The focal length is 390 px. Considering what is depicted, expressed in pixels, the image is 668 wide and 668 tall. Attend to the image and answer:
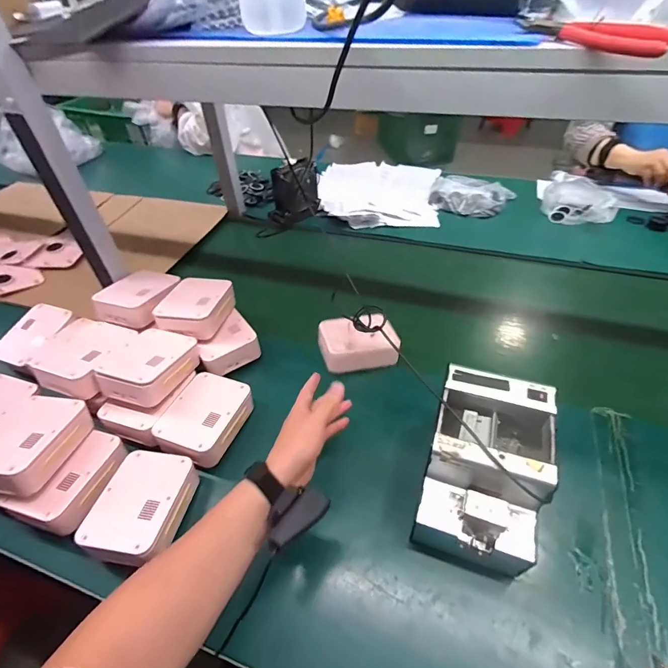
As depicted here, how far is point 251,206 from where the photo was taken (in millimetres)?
1084

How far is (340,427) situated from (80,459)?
0.360m

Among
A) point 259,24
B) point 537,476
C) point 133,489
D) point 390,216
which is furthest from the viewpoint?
point 390,216

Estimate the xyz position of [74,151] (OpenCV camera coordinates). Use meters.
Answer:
(-0.886, -0.623, 1.311)

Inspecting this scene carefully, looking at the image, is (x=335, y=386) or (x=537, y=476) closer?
(x=537, y=476)

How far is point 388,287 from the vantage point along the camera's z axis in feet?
3.279

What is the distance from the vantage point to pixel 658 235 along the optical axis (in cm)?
90.9

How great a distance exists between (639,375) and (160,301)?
4.113 ft

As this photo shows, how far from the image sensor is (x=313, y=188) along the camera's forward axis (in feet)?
3.418

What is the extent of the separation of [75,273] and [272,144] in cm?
91.7

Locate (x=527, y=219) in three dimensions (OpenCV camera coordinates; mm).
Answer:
(499, -298, 993)

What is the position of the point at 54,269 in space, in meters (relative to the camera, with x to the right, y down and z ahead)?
(-0.653, -0.151, 0.901)

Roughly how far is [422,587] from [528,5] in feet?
2.066

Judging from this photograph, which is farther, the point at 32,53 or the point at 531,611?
the point at 32,53

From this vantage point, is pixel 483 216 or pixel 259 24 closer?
pixel 259 24

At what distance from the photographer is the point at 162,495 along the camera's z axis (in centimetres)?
48.9

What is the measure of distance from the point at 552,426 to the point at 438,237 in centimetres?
65.6

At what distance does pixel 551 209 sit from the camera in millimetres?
986

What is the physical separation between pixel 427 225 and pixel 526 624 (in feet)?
2.721

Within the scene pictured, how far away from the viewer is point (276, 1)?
42.6 centimetres

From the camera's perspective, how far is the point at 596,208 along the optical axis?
2.999 ft

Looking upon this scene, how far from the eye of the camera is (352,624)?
441mm

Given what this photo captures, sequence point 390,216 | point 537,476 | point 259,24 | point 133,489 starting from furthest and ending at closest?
point 390,216, point 133,489, point 259,24, point 537,476
